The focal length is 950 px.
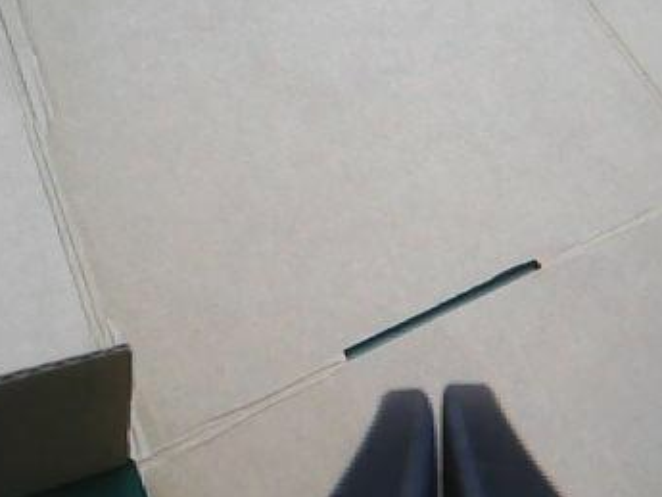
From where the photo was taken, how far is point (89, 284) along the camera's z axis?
0.257 m

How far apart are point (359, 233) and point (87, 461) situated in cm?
8.7

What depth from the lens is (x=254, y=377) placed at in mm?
243

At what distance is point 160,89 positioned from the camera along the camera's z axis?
0.281m

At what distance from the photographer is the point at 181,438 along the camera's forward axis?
0.239 metres

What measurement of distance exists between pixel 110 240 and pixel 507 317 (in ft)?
0.353

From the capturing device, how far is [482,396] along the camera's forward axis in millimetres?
113

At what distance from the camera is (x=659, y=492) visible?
0.730 feet

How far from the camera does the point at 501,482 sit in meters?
0.091

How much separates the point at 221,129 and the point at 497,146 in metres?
0.079

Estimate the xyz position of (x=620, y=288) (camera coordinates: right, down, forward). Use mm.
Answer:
(76, 11, 244)

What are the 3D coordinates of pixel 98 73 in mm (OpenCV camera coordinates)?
(-67, -51, 284)

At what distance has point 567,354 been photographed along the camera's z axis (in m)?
0.238
